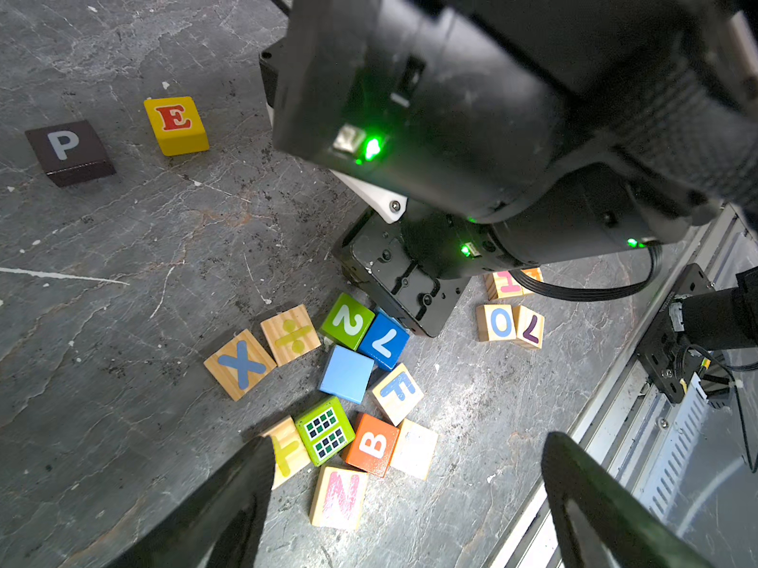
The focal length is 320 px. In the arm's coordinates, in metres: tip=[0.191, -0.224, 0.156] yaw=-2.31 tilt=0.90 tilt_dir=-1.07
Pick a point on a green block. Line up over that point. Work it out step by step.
Green block: pixel (325, 429)
Going straight down, the gripper lands at: (334, 428)
Offset right in the image ≈ -0.006 m
Offset up in the image ≈ -0.001 m
Image right, in the arm's axes = (cos(yaw), sin(yaw)) = (cos(-2.31), sin(-2.31)) = (-0.674, -0.739)
Image up, in the arm's axes = (-sin(yaw), cos(yaw)) = (0.739, -0.674)
Move = offset right * image right + offset up * image up = -0.006 * (-0.674, -0.739) + (-0.001) * (0.739, -0.674) = (0.003, 0.005) m
New position = tip + move = (0.191, -0.224) + (0.003, 0.005) = (0.194, -0.219) m
Distance to move = sqrt(0.003^2 + 0.005^2) = 0.006 m
Lined up before the move (within 0.02 m)? 0.006 < 0.02, so yes
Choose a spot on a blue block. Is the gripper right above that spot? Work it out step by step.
Blue block: pixel (348, 372)
Going straight down, the gripper lands at: (334, 428)
Offset right in the image ≈ 0.006 m
Offset up in the image ≈ 0.033 m
Image right, in the arm's axes = (cos(yaw), sin(yaw)) = (cos(-2.31), sin(-2.31)) = (-0.674, -0.739)
Image up, in the arm's axes = (-sin(yaw), cos(yaw)) = (0.739, -0.674)
Move = offset right * image right + offset up * image up = 0.006 * (-0.674, -0.739) + 0.033 * (0.739, -0.674) = (0.020, -0.027) m
New position = tip + move = (0.191, -0.224) + (0.020, -0.027) = (0.211, -0.251) m
Distance to move = sqrt(0.020^2 + (-0.027)^2) = 0.034 m
Lined up (within 0.02 m)? 0.034 >= 0.02, so no
